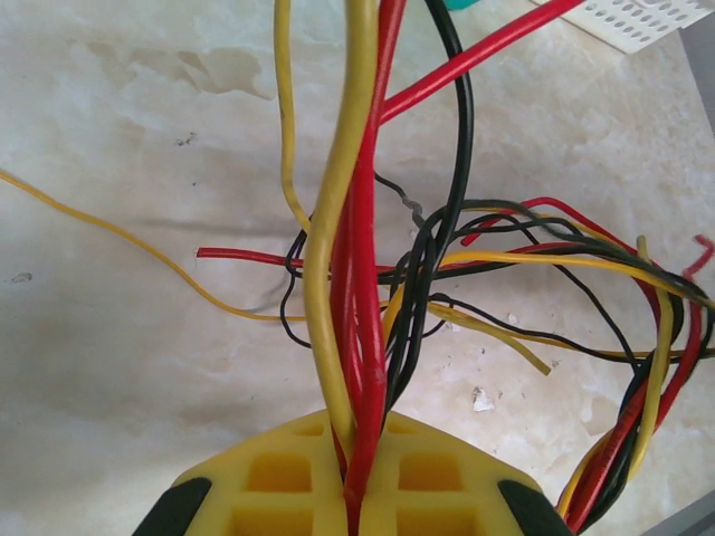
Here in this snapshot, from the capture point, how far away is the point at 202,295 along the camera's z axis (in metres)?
0.179

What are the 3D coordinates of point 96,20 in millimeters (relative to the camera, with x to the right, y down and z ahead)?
(-109, -108, 186)

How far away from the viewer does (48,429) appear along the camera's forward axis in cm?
14.4

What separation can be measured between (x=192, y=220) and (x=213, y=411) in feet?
0.258

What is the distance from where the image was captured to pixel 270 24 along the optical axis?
23.2 centimetres

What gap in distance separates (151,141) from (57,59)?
0.046m

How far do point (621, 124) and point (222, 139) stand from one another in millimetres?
381

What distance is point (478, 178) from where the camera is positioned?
28.4 centimetres

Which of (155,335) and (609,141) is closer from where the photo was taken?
(155,335)

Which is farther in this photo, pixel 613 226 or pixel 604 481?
pixel 613 226

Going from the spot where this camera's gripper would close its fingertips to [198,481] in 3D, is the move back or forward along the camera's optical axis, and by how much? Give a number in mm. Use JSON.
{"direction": "back", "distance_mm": 30}

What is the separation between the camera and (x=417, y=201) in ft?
0.825

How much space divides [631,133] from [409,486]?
1.503 ft

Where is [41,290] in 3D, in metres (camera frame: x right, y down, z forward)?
(-0.108, 0.007, 0.153)

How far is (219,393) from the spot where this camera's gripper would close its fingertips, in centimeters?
9.6

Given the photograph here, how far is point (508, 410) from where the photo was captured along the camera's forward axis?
0.247m

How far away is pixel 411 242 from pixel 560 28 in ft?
0.976

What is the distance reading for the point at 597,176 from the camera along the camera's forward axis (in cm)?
36.0

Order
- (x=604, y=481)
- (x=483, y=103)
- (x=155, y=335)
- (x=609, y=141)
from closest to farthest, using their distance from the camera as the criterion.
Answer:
1. (x=604, y=481)
2. (x=155, y=335)
3. (x=483, y=103)
4. (x=609, y=141)

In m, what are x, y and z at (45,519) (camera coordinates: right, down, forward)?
(-0.096, 0.079, 0.138)

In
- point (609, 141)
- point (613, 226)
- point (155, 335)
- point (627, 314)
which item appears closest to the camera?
point (155, 335)

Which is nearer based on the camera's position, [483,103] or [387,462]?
[387,462]

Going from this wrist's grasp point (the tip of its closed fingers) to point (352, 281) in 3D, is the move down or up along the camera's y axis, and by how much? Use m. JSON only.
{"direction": "up", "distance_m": 0.033}

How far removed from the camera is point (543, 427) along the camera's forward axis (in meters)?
0.257

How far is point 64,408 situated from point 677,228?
0.492 meters

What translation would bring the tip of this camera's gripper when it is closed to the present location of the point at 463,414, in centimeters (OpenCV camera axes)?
(5.8, 4.1, 13.6)

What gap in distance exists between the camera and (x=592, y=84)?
1.304 ft
